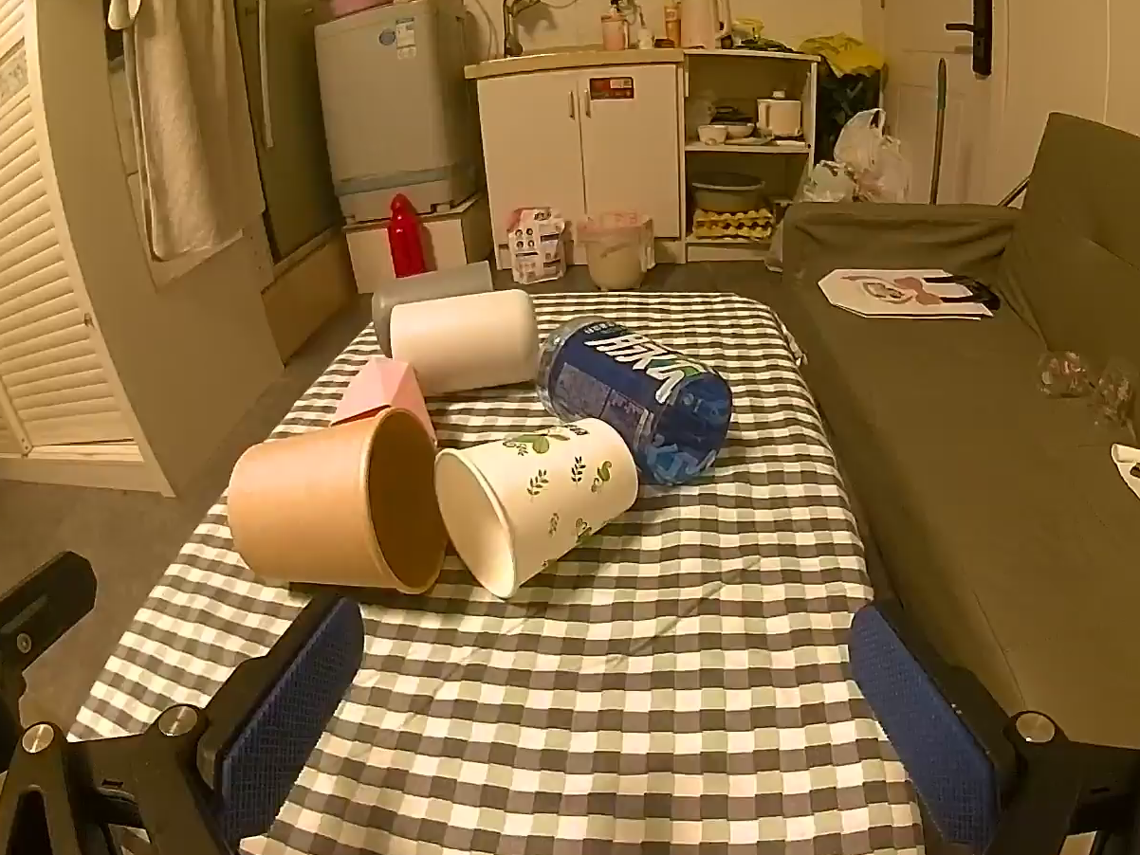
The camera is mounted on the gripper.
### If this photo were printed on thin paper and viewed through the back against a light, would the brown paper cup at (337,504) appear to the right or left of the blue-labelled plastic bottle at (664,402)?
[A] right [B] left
[A] right

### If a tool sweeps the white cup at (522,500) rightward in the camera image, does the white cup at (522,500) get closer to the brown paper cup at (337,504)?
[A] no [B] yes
[A] no

